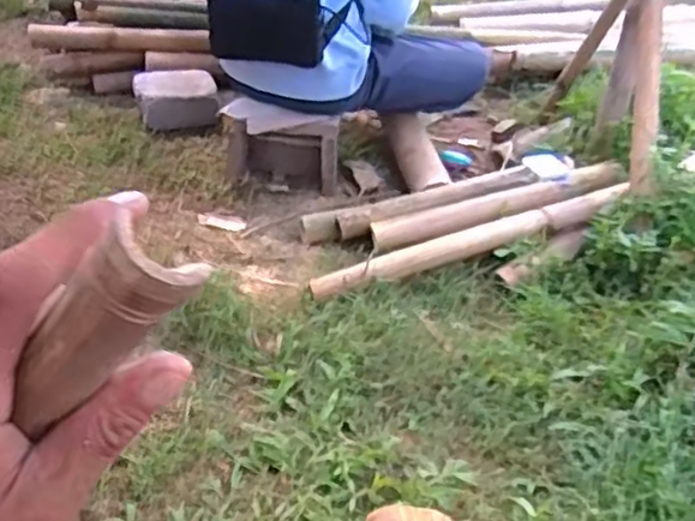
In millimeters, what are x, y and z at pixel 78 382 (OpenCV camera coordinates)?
(-86, 39, 239)

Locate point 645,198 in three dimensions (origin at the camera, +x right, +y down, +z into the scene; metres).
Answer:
(0.532, -0.111, 1.430)

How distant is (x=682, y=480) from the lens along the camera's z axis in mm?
990

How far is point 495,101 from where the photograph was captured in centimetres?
222.5

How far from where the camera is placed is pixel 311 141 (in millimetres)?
1707

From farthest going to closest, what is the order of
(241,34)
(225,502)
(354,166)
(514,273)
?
(354,166)
(241,34)
(514,273)
(225,502)

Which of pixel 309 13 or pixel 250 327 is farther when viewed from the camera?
pixel 309 13

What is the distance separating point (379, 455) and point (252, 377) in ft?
0.844

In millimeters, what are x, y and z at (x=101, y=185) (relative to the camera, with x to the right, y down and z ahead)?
(-573, -175, 1744)

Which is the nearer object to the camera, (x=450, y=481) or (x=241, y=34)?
(x=450, y=481)

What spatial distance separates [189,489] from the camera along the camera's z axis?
40.59 inches

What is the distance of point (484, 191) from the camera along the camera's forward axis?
5.049 feet

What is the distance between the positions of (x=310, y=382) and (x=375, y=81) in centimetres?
81.2

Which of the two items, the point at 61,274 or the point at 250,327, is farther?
the point at 250,327

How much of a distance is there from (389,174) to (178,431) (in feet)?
3.000

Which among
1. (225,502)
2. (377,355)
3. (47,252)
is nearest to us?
(47,252)

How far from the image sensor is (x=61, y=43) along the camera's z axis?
7.098 ft

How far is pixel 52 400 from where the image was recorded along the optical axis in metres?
0.243

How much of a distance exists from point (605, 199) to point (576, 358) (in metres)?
0.352

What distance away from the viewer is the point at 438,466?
1.067 meters

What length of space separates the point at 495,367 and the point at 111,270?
3.552 ft

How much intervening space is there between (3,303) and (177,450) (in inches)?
35.27

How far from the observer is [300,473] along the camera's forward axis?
1.023 meters
